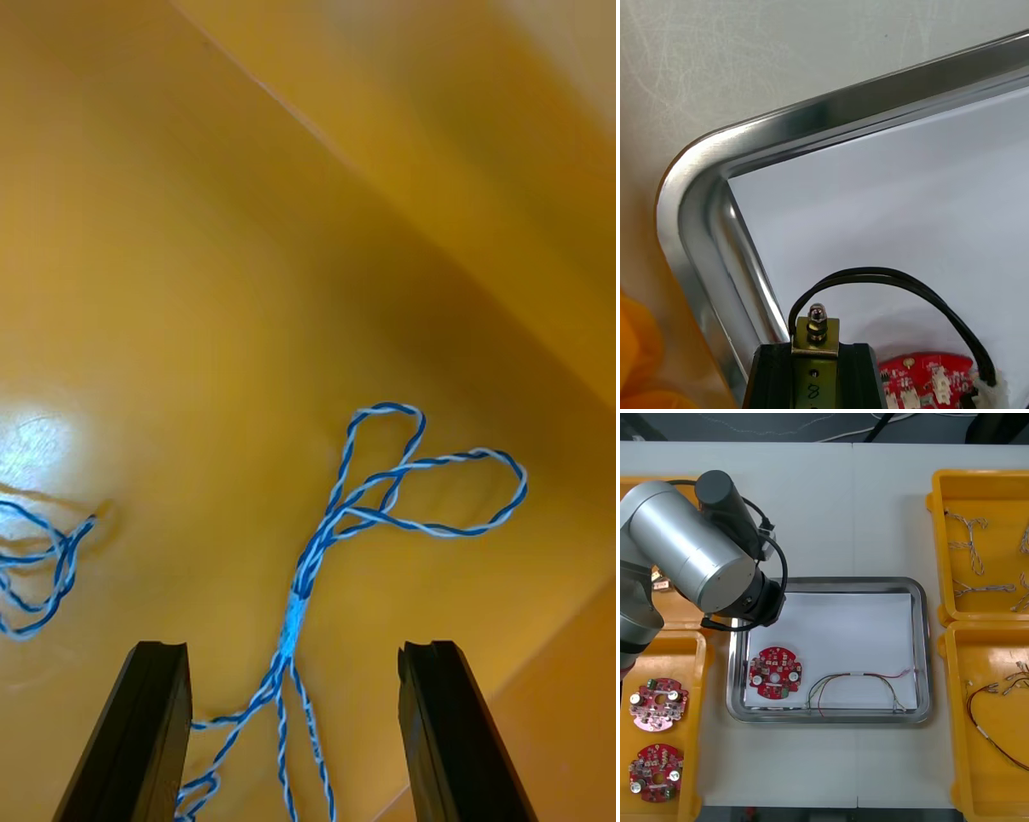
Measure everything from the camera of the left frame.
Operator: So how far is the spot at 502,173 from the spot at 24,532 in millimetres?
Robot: About 151 millimetres
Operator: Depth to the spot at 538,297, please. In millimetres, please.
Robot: About 130 millimetres
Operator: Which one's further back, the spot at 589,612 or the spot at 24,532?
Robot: The spot at 589,612
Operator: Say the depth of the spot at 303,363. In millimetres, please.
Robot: About 128 millimetres
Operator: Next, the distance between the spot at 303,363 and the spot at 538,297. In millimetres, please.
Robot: About 63 millimetres
